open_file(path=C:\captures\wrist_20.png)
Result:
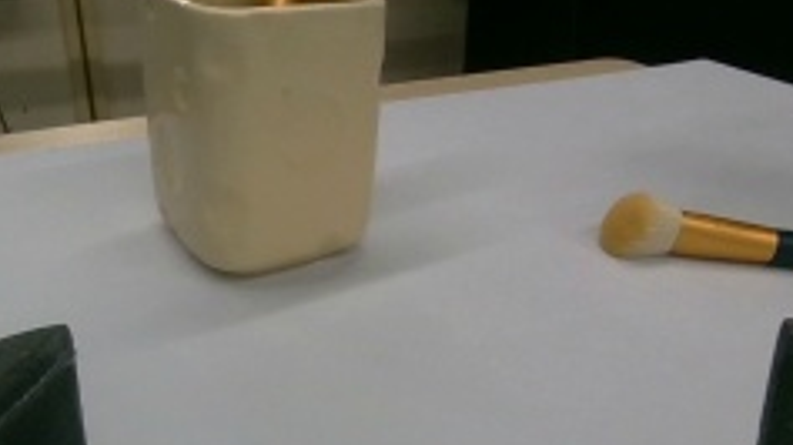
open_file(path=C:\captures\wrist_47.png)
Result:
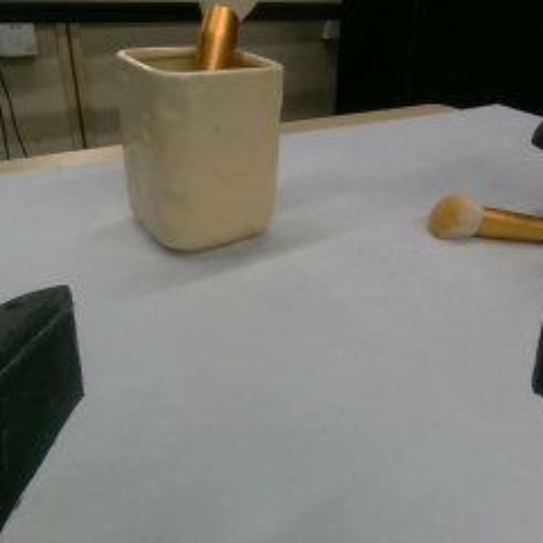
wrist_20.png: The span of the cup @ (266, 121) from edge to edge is 9.5 cm.
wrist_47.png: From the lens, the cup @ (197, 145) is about 26.9 cm away.
